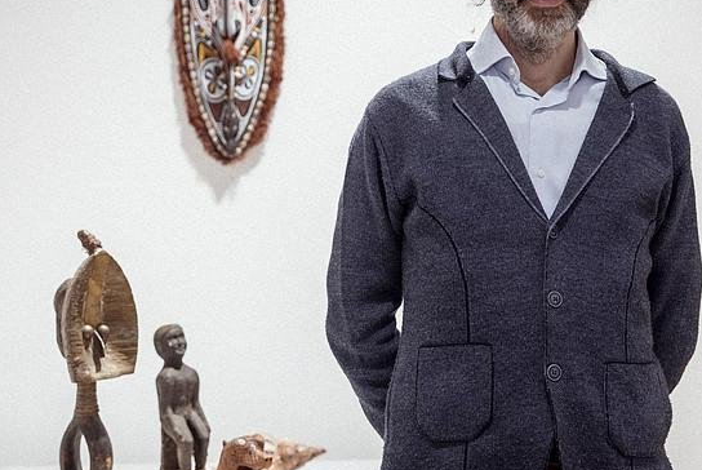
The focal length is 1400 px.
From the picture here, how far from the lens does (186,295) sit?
10.6 feet

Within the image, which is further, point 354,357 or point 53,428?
point 53,428

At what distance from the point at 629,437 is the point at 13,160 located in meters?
1.82

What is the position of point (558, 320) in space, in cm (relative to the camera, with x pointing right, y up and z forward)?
(28, -12, 187)

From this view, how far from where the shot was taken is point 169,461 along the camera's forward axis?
2.68m

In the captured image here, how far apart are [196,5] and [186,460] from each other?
107 centimetres

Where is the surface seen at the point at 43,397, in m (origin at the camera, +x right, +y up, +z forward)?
(-0.70, -0.37, 3.25)

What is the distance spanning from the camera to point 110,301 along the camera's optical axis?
243cm

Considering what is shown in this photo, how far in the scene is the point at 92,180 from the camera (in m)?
3.21

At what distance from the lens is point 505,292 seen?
1.88 metres

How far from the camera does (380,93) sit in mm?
2035

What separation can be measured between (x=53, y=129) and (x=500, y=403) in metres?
1.67

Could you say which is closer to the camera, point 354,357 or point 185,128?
point 354,357

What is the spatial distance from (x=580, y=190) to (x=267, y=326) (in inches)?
57.0

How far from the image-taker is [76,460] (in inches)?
95.7

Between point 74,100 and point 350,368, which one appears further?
point 74,100

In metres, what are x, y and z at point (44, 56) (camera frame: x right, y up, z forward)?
(-0.70, 0.41, 3.21)

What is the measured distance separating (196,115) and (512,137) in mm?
1376

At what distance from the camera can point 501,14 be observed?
1.99 meters

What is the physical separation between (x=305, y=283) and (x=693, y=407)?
932mm

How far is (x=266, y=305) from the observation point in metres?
3.22
